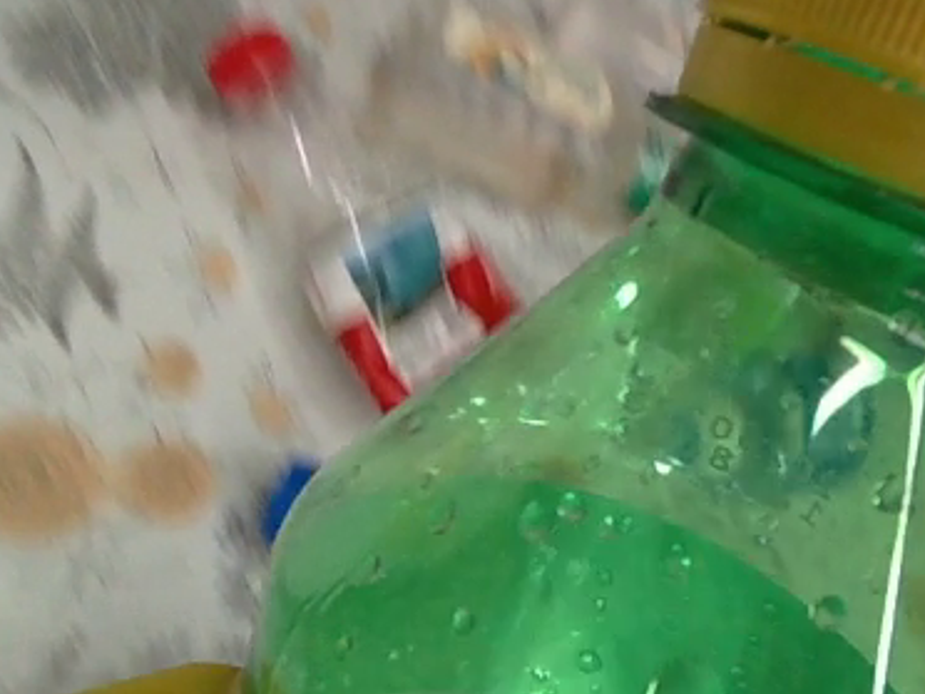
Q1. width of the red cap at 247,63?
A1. 3 centimetres

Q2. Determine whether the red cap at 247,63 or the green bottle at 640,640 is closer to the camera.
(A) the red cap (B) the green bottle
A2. B

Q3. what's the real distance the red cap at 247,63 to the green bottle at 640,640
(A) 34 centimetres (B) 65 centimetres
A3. A

